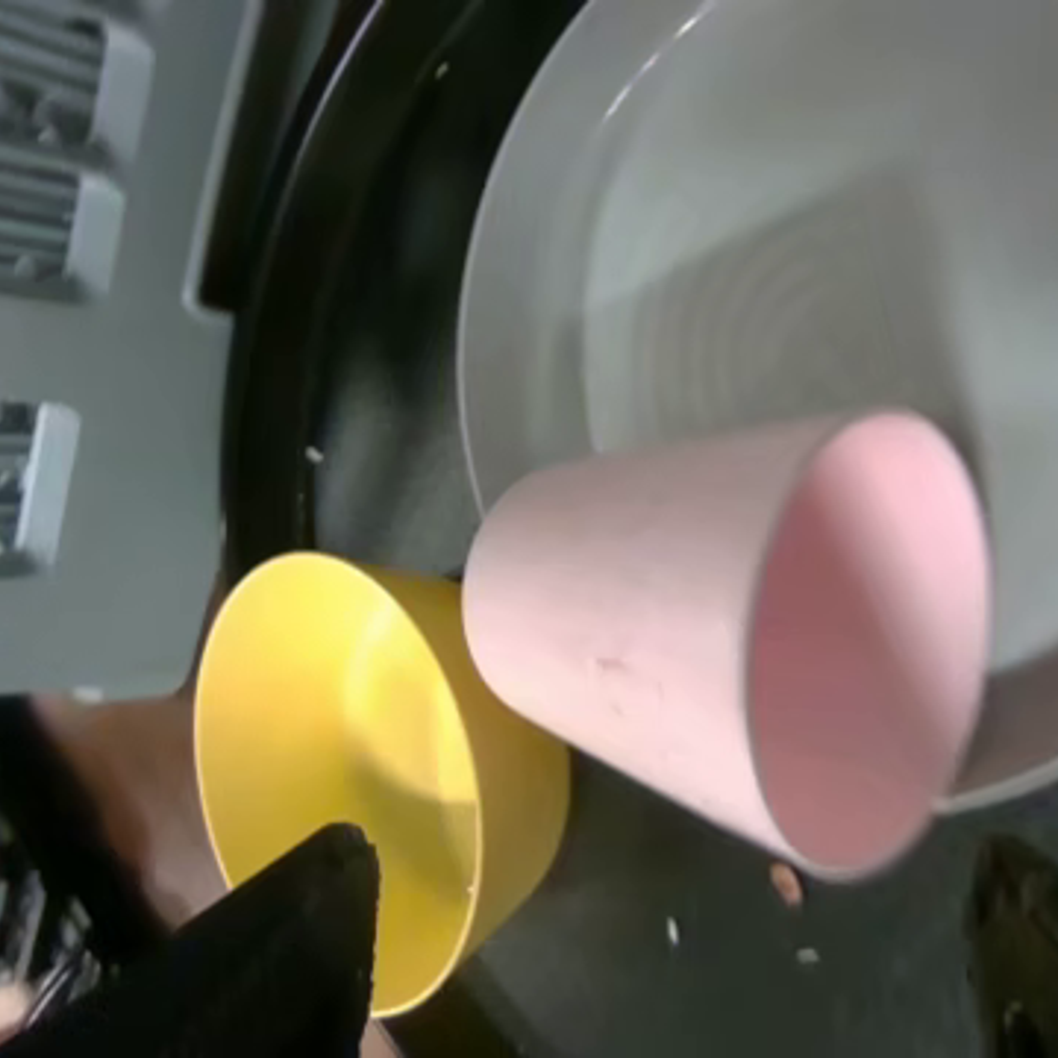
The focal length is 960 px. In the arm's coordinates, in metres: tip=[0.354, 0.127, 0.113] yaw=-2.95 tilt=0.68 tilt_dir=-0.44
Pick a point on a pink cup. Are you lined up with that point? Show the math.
Pink cup: pixel (733, 648)
Spot straight below the gripper: (979, 684)
Gap right in the image ≈ -0.015 m
Gap up in the image ≈ 0.016 m
Image right, in the arm's axes = (cos(yaw), sin(yaw)) = (cos(-2.95), sin(-2.95)) = (-0.982, -0.190)
Image up, in the arm's axes = (-sin(yaw), cos(yaw)) = (0.190, -0.982)
Move = gap right × image right + gap up × image up = -0.015 × (-0.982, -0.190) + 0.016 × (0.190, -0.982) = (0.018, -0.013) m
Goal = tip + move = (0.354, 0.127) + (0.018, -0.013) = (0.372, 0.114) m
Length of the move = √(0.018² + (-0.013)²) = 0.022 m
Lined up (within 0.02 m)? 0.022 ≥ 0.02, so no
